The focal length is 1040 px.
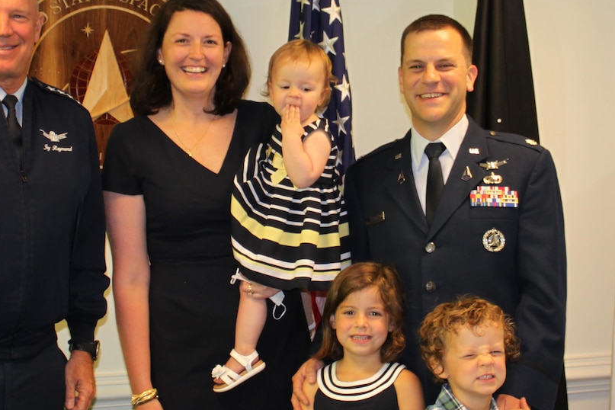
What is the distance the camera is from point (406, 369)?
257cm

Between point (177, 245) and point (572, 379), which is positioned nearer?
point (177, 245)

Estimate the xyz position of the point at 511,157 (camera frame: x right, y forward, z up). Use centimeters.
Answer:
(51, 257, 12)

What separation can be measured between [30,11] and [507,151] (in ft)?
3.97

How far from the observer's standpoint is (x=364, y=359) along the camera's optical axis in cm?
255

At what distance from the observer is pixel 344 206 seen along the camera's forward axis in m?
2.76

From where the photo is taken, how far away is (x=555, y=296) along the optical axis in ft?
8.16

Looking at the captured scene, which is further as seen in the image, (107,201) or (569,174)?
(569,174)

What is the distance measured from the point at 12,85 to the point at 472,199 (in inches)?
44.8

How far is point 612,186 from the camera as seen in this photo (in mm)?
4034

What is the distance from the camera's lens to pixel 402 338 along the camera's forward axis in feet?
8.36

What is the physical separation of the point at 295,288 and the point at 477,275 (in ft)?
1.52

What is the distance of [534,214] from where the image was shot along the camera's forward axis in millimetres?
2526

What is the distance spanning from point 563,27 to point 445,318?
1.90 meters

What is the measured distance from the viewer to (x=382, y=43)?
394cm

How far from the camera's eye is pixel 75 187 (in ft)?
8.34

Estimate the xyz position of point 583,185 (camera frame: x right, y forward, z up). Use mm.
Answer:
(1070, 3988, 75)

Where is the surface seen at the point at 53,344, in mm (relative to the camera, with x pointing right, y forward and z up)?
(-620, 2589, -340)

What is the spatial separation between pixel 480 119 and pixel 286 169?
1102 millimetres

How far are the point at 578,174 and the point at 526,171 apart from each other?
4.97 ft

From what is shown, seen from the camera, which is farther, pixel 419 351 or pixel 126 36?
pixel 126 36
